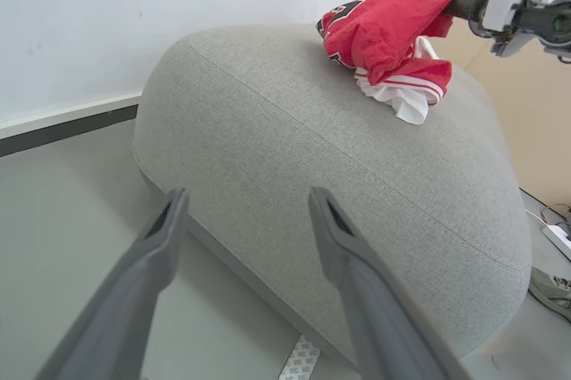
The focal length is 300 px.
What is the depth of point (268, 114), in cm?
35.8
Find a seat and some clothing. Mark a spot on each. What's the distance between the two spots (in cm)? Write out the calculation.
Seat: at (315, 141), depth ≈ 34.2 cm
Clothing: at (381, 32), depth ≈ 33.8 cm
Offset across the image ≈ 14.8 cm
Depth offset = 34.2 - 33.8 = 0.4 cm
Straight-line distance = sqrt(offset across the image^2 + depth offset^2) = sqrt(14.8^2 + 0.4^2) = 14.8 cm
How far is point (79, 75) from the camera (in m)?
0.571
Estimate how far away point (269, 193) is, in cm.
36.4
